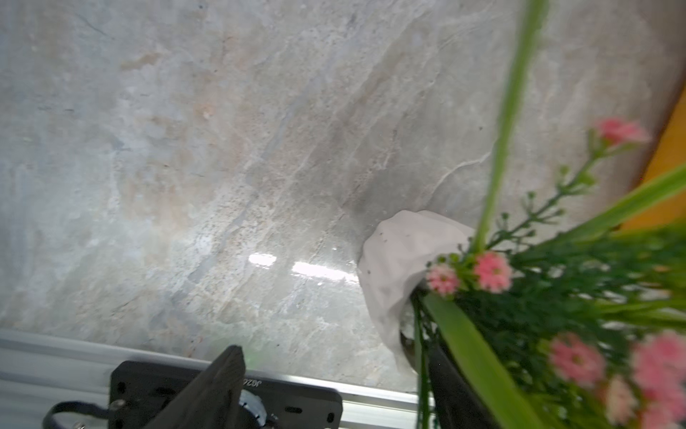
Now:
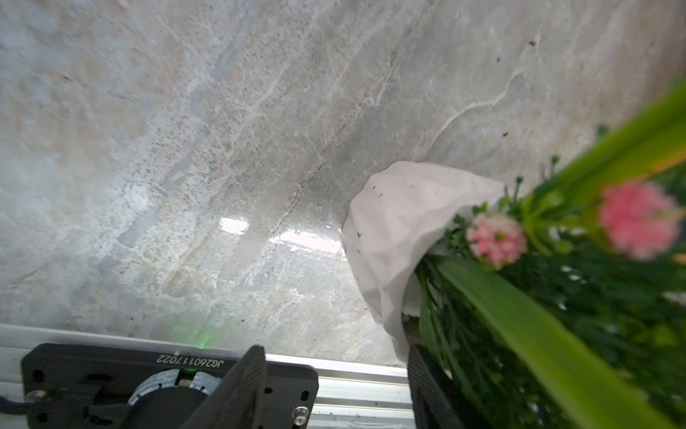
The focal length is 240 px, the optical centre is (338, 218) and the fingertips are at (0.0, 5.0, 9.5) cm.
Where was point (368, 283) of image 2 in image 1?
[375, 312]
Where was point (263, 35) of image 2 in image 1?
[298, 128]
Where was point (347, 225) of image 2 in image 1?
[361, 263]
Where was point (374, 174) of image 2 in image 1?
[383, 221]
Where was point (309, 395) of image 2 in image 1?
[335, 418]
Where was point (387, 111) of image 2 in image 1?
[392, 172]
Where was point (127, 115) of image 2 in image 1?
[202, 187]
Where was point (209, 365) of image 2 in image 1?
[249, 385]
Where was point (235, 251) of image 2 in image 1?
[273, 285]
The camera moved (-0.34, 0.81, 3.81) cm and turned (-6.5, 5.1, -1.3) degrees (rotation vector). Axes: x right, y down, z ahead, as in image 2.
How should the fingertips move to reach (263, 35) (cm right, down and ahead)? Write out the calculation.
Match in image 1: (298, 128)
Lens distortion: small
Corrected for the turn = (298, 128) rotated by (6.5, -5.1, 1.3) degrees = (275, 92)
Shift in y = 92 - 35 = 57 px
Pixels from centre = 92 - 218 = -126 px
Depth = (focal length * move down - pixels from centre * move ahead) / shift = (240 * 0.81 - (-126) * 3.81) / 57 = (194.4 - (-480.06)) / 57 = 674.46 / 57 = 11.8 cm
Right of the camera ≈ -3.7 cm
Down from the camera ≈ -8.4 cm
Offset = (right, down, depth) - fingertips = (-3.7, -8.4, 11.8) - (0.0, 5.0, 9.5) = (-3.7, -13.4, 2.3) cm
Would closing now pinch that exact spot? no
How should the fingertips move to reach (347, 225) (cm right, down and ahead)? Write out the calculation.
Match in image 1: (361, 263)
Lens distortion: small, but non-square pixels can throw off triangulation
Depth by eye ≈ 15.4 cm
Right of the camera = (x - centre x) * depth / focal length = (347 - 338) * 15.4 / 240 = 0.6 cm
Down from the camera = (y - centre y) * depth / focal length = (225 - 218) * 15.4 / 240 = 0.4 cm
Offset = (right, down, depth) - fingertips = (0.6, 0.4, 15.4) - (0.0, 5.0, 9.5) = (0.6, -4.6, 5.9) cm
Would closing now pinch that exact spot? no
